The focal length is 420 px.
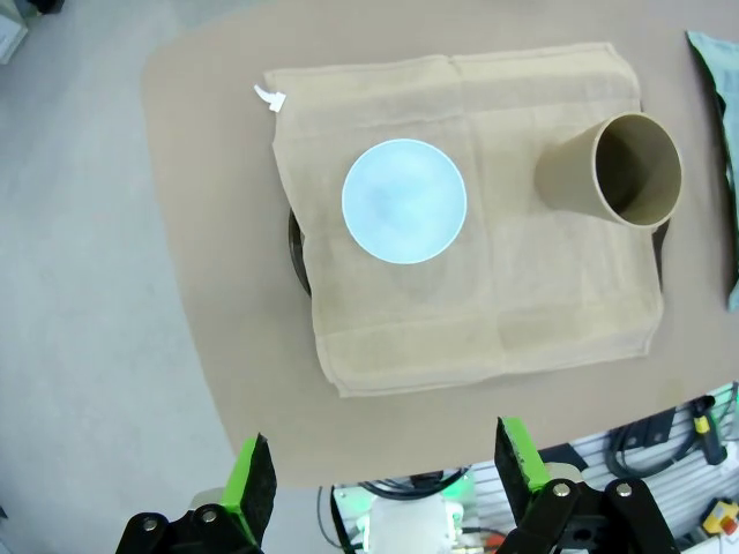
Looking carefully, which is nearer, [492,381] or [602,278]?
[602,278]

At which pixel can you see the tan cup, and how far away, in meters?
(625, 171), 0.323 meters

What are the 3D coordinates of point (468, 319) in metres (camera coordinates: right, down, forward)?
(0.106, 0.037, 0.439)

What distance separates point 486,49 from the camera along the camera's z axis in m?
0.390

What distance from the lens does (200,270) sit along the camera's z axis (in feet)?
1.508

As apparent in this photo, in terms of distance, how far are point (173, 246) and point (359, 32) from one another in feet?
1.054

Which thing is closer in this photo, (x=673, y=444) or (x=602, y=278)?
(x=602, y=278)

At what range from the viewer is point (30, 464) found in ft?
5.466

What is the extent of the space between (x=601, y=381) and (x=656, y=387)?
95 millimetres

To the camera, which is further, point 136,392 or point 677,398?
point 136,392

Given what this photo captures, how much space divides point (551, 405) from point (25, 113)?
212.3 cm

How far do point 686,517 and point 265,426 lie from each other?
95.8cm

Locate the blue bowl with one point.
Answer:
(403, 199)

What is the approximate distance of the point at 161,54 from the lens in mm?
411

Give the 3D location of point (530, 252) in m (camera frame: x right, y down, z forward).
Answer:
(0.173, -0.034, 0.424)

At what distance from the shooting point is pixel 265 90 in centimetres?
41.6

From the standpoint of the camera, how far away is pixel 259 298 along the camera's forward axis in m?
0.461

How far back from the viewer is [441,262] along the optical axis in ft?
1.418

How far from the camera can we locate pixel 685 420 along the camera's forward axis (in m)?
0.607
